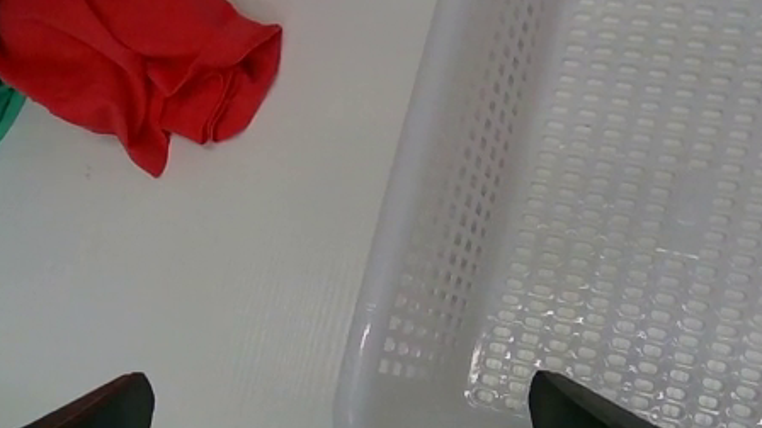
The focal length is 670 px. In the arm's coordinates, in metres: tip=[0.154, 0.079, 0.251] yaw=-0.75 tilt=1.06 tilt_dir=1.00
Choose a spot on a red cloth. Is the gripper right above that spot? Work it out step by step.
Red cloth: at (101, 29)
Going straight down, the gripper lands at: (475, 401)
Offset right in the image: about -0.213 m
Offset up in the image: about 0.230 m
Image right, in the arm's axes = (cos(yaw), sin(yaw)) = (cos(-0.75), sin(-0.75)) = (0.732, -0.682)
Image up, in the arm's axes = (-sin(yaw), cos(yaw)) = (0.682, 0.732)
Move = offset right * image right + offset up * image up = -0.213 * (0.732, -0.682) + 0.230 * (0.682, 0.732) = (0.001, 0.314) m
Goal = tip + move = (0.154, 0.079) + (0.001, 0.314) = (0.155, 0.393) m
Distance to move = sqrt(0.001^2 + 0.314^2) = 0.314 m
Lined up (within 0.02 m)? 0.314 >= 0.02, so no
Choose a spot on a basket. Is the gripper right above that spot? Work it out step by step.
Basket: at (635, 204)
Going straight down, the gripper lands at: (475, 401)
Offset right in the image: about 0.092 m
Offset up in the image: about 0.107 m
Image right, in the arm's axes = (cos(yaw), sin(yaw)) = (cos(-0.75), sin(-0.75)) = (0.732, -0.682)
Image up, in the arm's axes = (-sin(yaw), cos(yaw)) = (0.682, 0.732)
Move = offset right * image right + offset up * image up = 0.092 * (0.732, -0.682) + 0.107 * (0.682, 0.732) = (0.140, 0.016) m
Goal = tip + move = (0.154, 0.079) + (0.140, 0.016) = (0.294, 0.095) m
Distance to move = sqrt(0.140^2 + 0.016^2) = 0.141 m
Lined up (within 0.02 m)? 0.141 >= 0.02, so no
